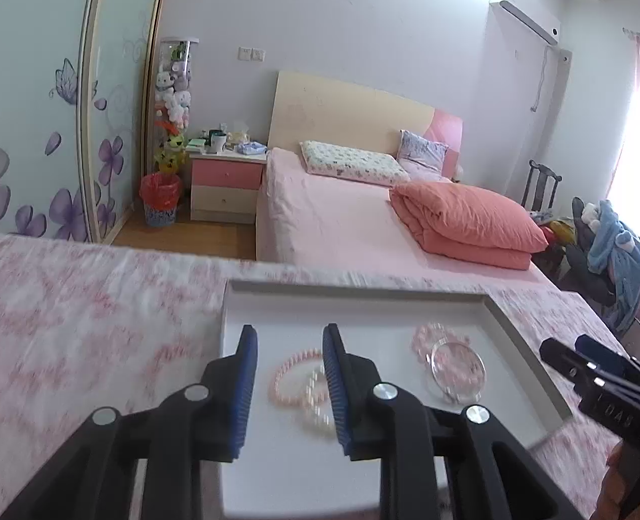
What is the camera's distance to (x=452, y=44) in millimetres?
1824

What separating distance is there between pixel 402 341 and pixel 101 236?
1644 millimetres

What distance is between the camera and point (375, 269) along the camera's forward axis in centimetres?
103.3

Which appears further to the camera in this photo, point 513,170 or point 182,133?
point 513,170

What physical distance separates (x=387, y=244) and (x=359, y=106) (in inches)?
49.01

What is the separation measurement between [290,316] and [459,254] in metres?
1.10

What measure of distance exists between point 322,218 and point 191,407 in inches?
47.51

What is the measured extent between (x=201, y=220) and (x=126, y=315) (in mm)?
1775

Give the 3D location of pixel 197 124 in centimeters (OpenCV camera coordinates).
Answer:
(-82.4, -93.5, 185.7)

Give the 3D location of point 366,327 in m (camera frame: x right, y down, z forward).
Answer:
(0.049, 0.069, 0.313)

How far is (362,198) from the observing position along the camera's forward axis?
1.56 m

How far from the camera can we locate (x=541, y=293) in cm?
49.3

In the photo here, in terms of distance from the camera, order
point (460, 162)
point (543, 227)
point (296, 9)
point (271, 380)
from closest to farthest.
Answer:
point (271, 380) < point (296, 9) < point (543, 227) < point (460, 162)

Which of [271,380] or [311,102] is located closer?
[271,380]

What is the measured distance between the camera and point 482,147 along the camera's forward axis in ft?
7.75

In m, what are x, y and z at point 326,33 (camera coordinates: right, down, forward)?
(0.084, -1.528, 1.692)

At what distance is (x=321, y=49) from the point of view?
174.7 cm

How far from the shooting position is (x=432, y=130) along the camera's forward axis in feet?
6.96

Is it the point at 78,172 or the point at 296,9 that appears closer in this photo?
the point at 78,172

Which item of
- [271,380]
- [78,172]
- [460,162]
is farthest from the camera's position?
[460,162]

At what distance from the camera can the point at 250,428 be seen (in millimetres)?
193

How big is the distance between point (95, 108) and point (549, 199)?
3391 millimetres

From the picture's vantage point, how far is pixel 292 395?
22.6 cm
